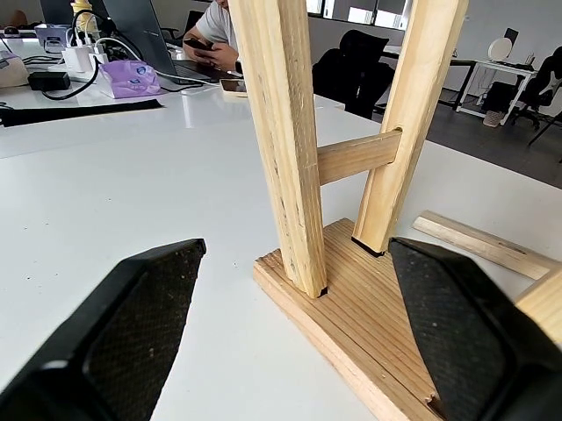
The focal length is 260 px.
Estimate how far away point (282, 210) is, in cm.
17.6
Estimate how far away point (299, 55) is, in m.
0.125
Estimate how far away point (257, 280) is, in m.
0.244
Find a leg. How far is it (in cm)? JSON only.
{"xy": [430, 43], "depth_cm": 16.8}
